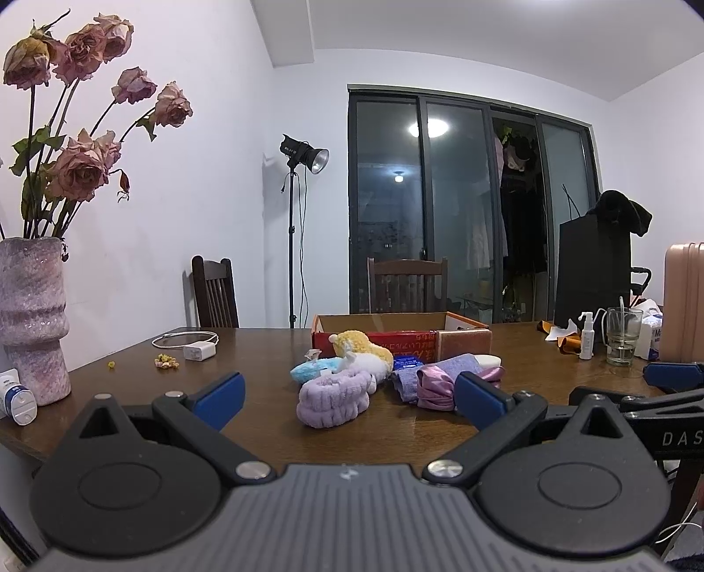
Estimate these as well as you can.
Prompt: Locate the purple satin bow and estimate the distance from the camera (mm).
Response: (434, 387), 380 millimetres

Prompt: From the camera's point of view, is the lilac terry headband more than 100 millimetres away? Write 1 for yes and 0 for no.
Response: 1

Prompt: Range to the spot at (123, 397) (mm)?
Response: 394 millimetres.

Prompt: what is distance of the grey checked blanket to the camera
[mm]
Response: I don't see the grey checked blanket anywhere in the frame.

